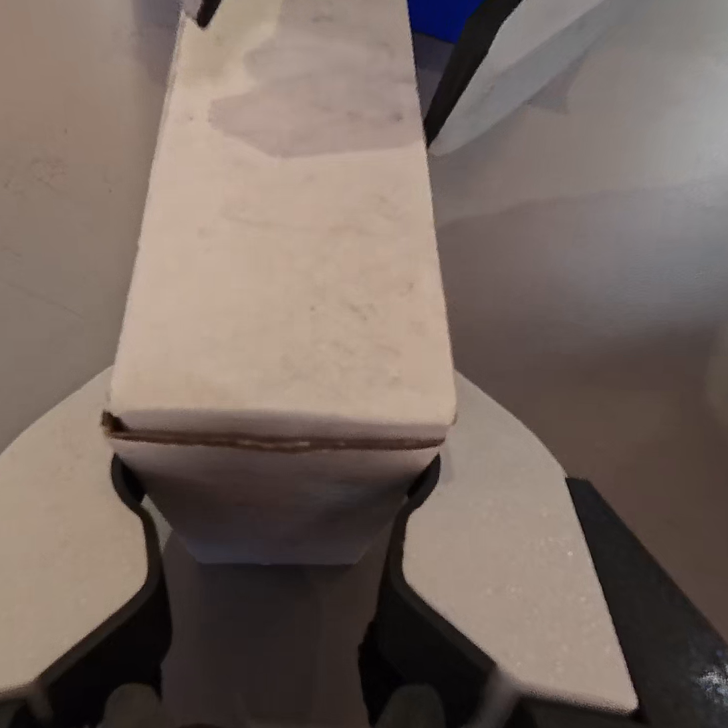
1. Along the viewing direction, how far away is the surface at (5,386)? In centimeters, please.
18.2 centimeters.
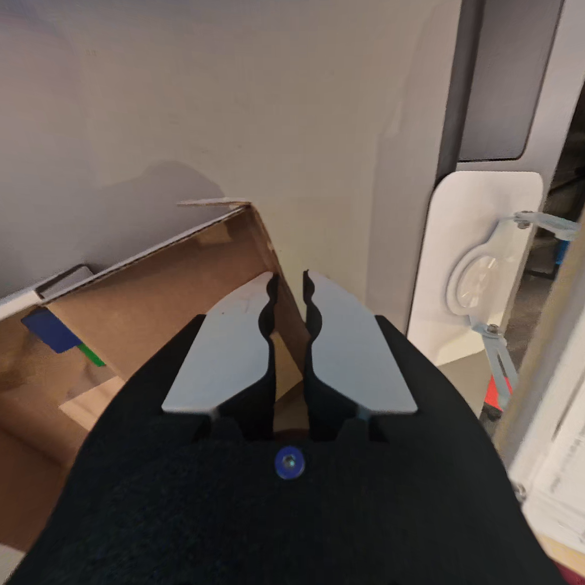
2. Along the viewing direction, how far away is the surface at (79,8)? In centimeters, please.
11.5 centimeters.
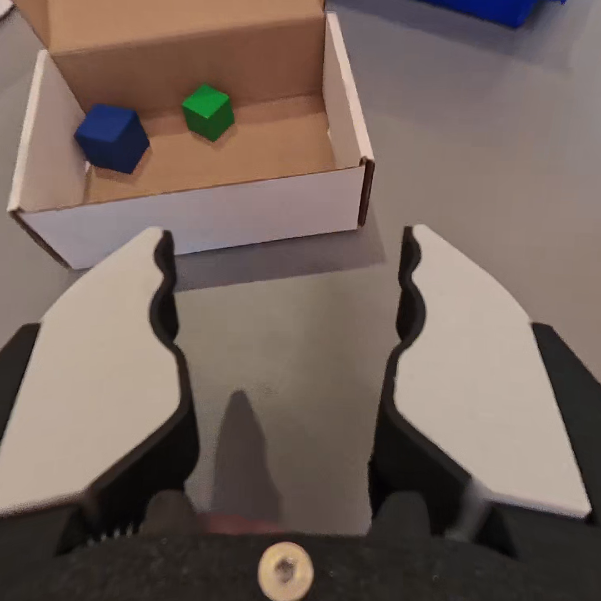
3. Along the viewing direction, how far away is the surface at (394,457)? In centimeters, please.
7.5 centimeters.
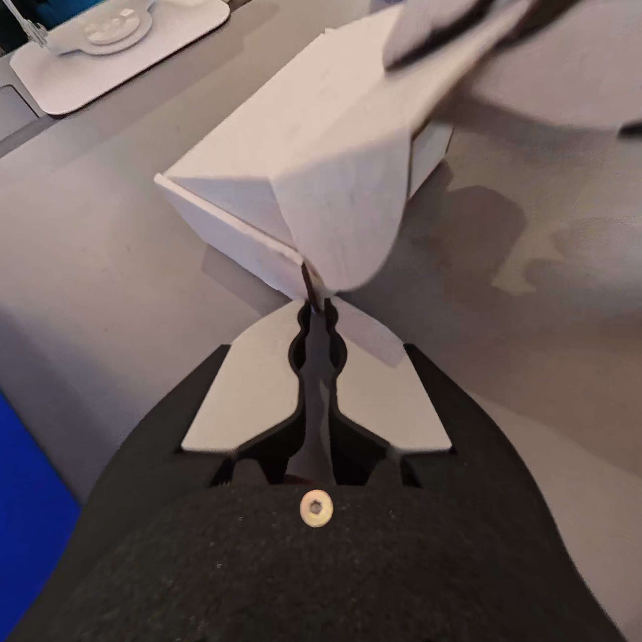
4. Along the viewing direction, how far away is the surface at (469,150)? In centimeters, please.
19.8 centimeters.
